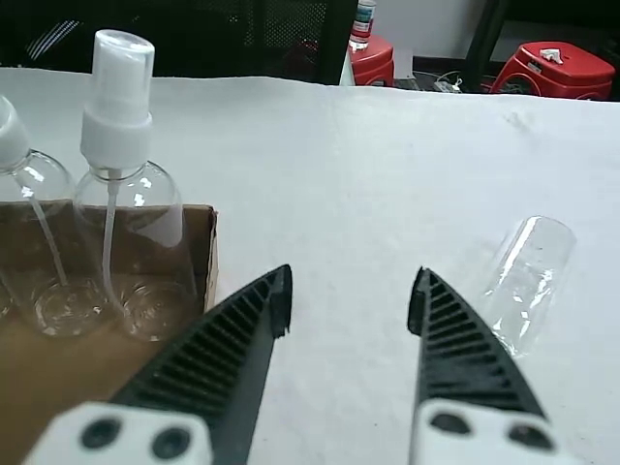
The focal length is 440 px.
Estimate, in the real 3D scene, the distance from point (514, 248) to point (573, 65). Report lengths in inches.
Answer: Roughly 37 inches in a straight line.
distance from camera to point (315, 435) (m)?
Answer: Approximately 0.20 meters.
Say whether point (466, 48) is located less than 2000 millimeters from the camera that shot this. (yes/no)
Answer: Yes
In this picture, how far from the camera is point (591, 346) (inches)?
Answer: Close to 10 inches.
